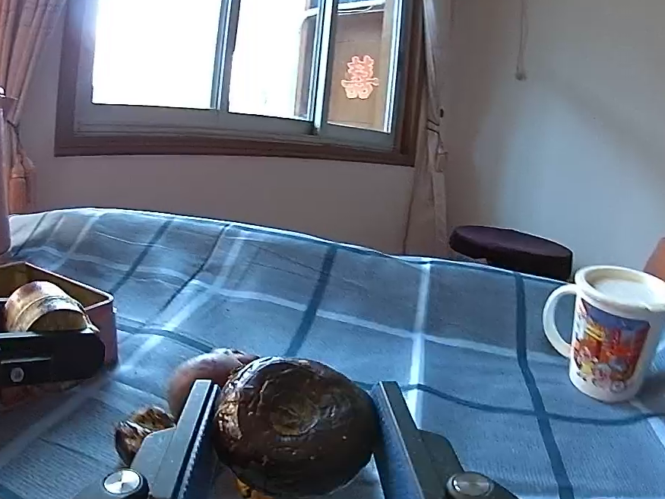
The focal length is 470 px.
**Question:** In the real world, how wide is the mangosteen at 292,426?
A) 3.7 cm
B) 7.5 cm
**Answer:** A) 3.7 cm

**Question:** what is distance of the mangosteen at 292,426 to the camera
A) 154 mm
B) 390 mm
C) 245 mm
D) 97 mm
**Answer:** D) 97 mm

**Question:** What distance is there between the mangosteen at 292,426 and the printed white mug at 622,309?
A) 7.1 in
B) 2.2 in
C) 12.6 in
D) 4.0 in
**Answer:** C) 12.6 in

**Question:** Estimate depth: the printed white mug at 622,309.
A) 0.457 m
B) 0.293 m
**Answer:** B) 0.293 m

